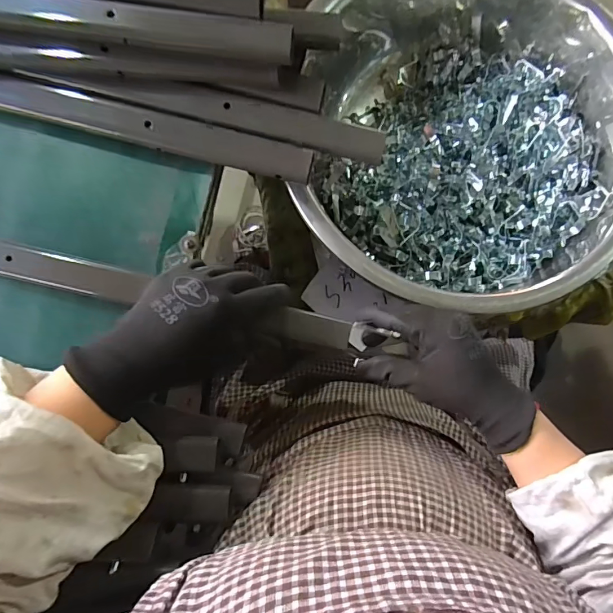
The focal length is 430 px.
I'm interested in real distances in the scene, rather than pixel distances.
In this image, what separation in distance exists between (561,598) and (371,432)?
207 millimetres

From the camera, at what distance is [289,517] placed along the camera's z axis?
30.0 centimetres

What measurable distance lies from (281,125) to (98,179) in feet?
0.552

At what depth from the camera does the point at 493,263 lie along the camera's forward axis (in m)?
0.464

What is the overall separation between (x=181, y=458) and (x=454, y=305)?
26.6 cm

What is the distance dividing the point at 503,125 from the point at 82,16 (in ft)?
1.317

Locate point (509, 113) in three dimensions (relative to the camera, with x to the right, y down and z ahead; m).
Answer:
(0.229, -0.211, 0.483)

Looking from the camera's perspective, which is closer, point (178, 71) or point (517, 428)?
point (517, 428)

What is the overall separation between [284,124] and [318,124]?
3.0cm

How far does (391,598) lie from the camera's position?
0.163m

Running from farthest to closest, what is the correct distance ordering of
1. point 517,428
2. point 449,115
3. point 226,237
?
point 226,237 > point 449,115 > point 517,428

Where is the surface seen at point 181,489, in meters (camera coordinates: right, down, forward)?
(-0.094, 0.143, 0.326)

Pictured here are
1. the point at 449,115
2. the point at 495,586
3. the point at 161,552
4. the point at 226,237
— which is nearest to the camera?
the point at 495,586

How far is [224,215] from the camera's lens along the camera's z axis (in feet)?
3.770

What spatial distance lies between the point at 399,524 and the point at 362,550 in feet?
0.328

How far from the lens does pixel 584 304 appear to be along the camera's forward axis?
1.745ft

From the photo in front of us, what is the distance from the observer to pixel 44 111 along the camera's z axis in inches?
16.80

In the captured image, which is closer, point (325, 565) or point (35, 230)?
point (325, 565)

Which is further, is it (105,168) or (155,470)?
(105,168)

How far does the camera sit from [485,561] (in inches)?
7.46

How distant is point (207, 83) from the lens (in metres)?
0.405

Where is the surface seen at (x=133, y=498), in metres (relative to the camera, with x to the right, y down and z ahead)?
(-0.119, 0.136, 0.300)

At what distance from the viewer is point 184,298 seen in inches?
12.80
